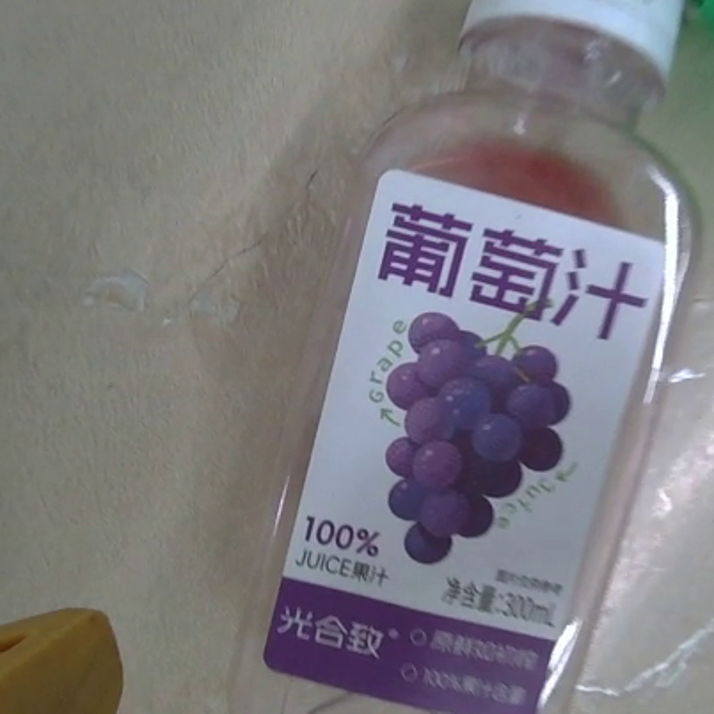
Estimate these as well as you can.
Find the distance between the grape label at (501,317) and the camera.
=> Around 12.0 cm
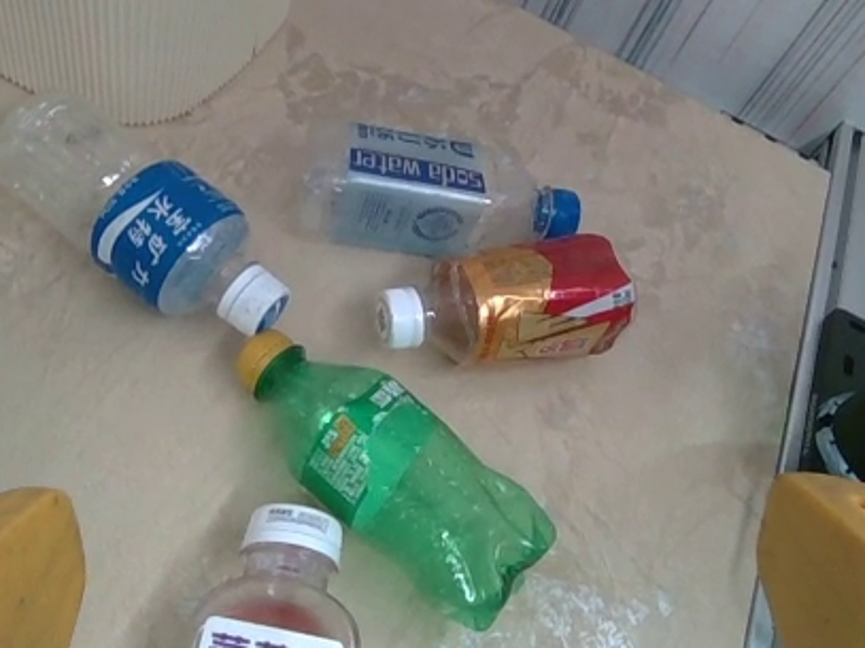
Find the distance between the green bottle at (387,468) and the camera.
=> Around 34.0 cm
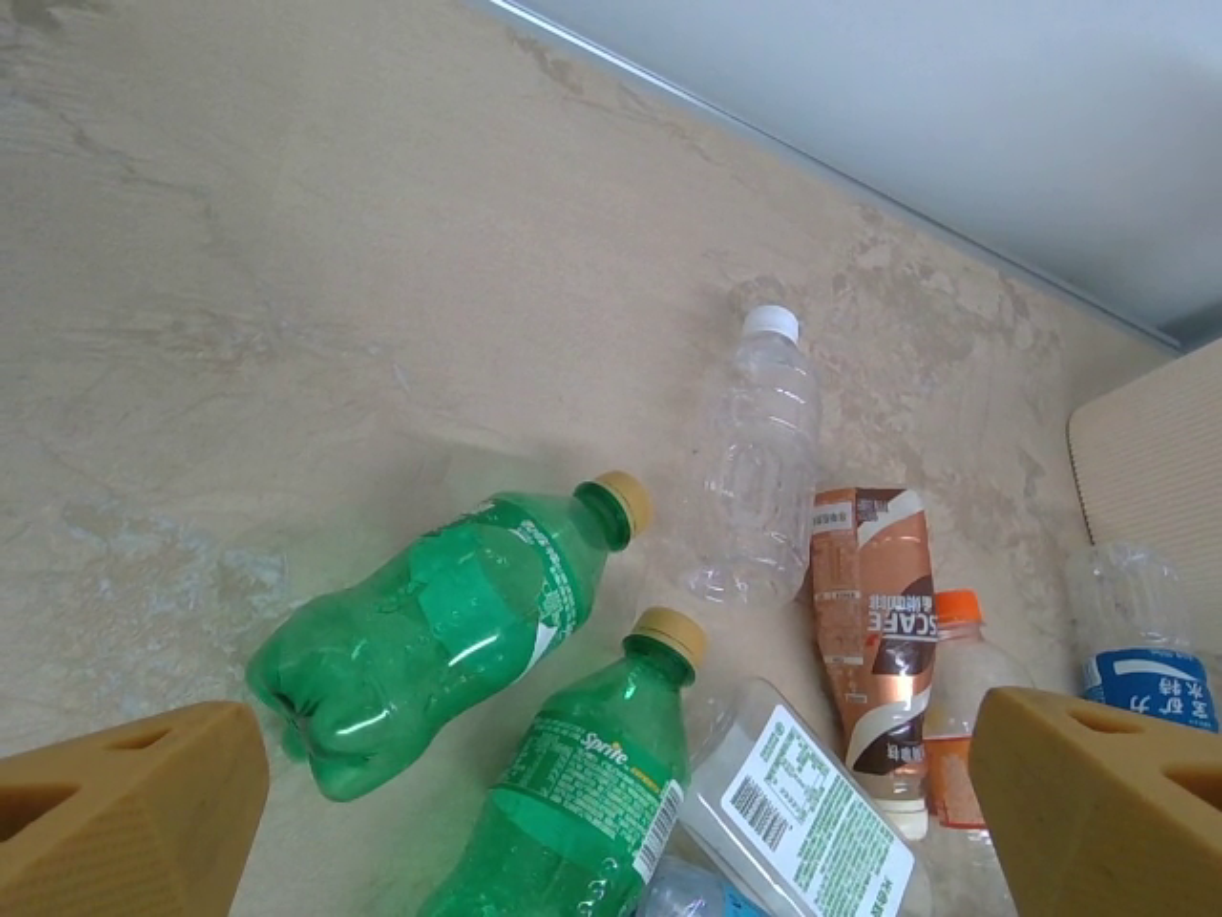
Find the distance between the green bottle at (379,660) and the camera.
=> Around 22.5 cm
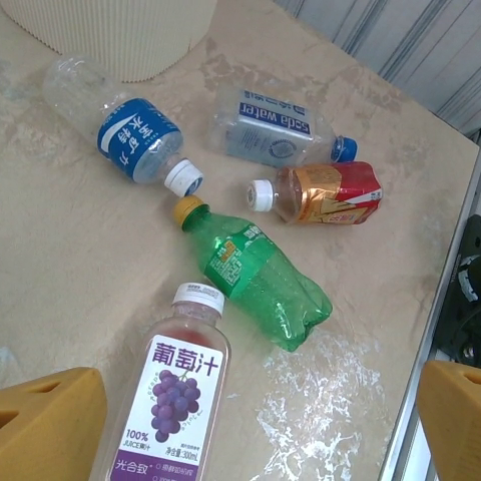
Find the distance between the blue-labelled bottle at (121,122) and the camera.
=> Around 32.8 cm
